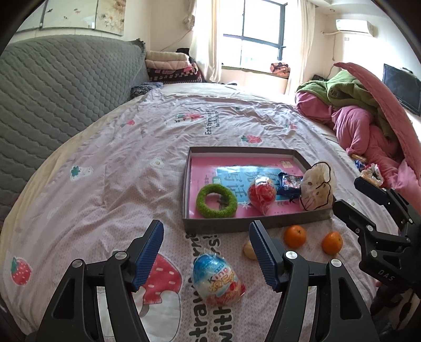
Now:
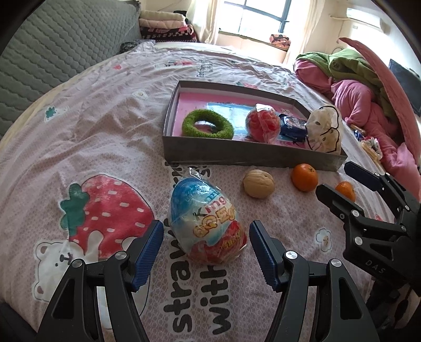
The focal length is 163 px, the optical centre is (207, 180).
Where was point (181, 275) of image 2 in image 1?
[200, 313]
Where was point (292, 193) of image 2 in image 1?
hidden
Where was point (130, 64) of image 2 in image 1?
[142, 118]
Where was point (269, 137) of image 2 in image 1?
[267, 205]
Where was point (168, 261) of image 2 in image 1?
[192, 304]
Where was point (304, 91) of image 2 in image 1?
[305, 130]
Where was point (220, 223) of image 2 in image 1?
[224, 284]
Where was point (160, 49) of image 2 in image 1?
[168, 97]
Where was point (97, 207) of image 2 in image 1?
hidden
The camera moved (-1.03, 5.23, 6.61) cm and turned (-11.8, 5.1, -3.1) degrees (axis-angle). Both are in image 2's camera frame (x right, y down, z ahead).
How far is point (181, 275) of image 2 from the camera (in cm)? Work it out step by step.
Same point in image 1: (200, 313)
Lens distortion: too large to triangulate
Depth by eye ≈ 11.6 cm
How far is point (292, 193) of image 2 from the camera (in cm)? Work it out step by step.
Same point in image 1: hidden, so can't triangulate
Depth by eye ≈ 18.0 cm
